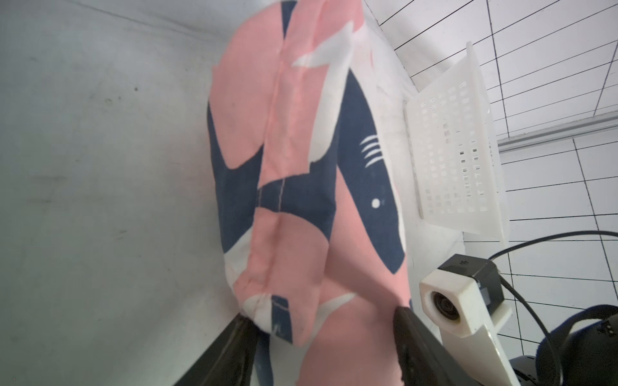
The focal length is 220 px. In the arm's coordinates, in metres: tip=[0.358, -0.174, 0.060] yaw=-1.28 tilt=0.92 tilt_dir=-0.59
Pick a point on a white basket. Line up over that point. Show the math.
White basket: pixel (458, 169)
Going straight down, the gripper lands at: (250, 284)
Error right in the picture ~ 0.369 m
Error up in the picture ~ 0.103 m
Picture right, in the arm's axes = (cos(yaw), sin(yaw)) = (cos(-1.28), sin(-1.28)) = (0.287, -0.958)
Picture up, in the arm's axes = (-sin(yaw), cos(yaw)) = (0.958, 0.287)
Move = error right * picture right + error up * picture up = 0.369 * (0.287, -0.958) + 0.103 * (0.958, 0.287) = (0.205, -0.324) m
New position = tip + move = (0.358, -0.174) + (0.205, -0.324) = (0.563, -0.498) m
Distance to move = sqrt(0.205**2 + (-0.324)**2) = 0.383 m
Lined up already (within 0.02 m)? 0.383 >= 0.02, so no
